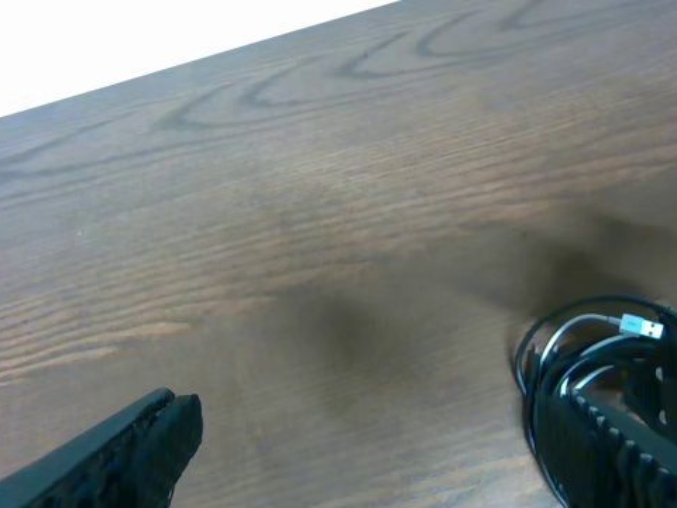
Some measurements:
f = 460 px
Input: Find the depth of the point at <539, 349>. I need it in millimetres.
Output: Approximately 328 mm.
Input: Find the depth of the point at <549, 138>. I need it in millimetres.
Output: Approximately 425 mm.
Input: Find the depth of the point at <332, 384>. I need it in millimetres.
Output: Approximately 341 mm.
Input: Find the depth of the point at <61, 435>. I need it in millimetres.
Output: Approximately 358 mm.
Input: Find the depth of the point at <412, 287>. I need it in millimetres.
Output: Approximately 370 mm.
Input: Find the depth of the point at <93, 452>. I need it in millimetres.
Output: Approximately 70 mm.
